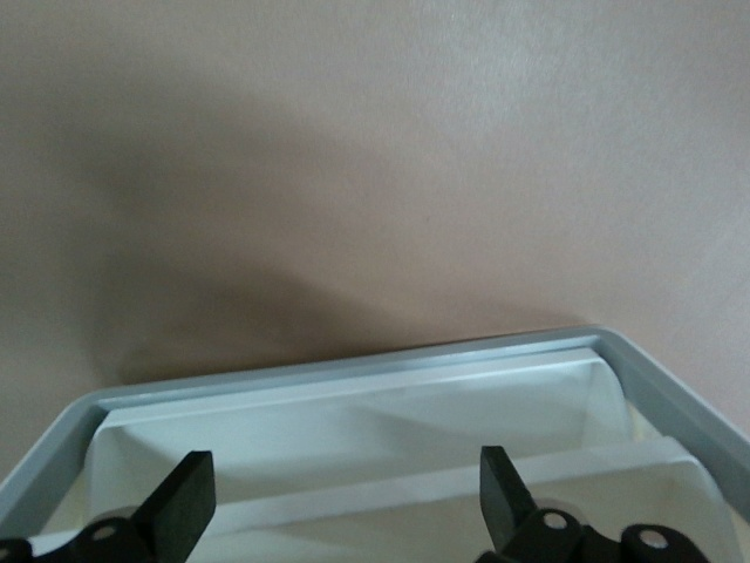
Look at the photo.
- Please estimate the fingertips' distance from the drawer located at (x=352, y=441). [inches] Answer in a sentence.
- The separation between the fingertips and the drawer located at (x=352, y=441) measures 2.4 inches.
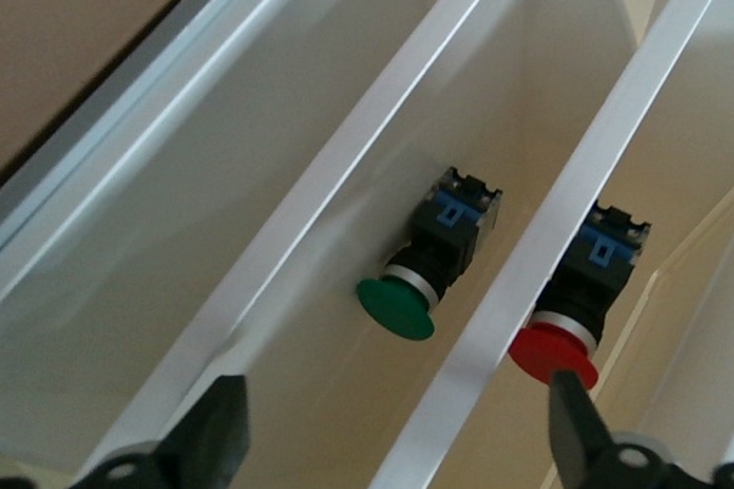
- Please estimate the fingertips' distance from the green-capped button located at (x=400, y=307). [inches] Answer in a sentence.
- The separation between the fingertips and the green-capped button located at (x=400, y=307) measures 3.1 inches.
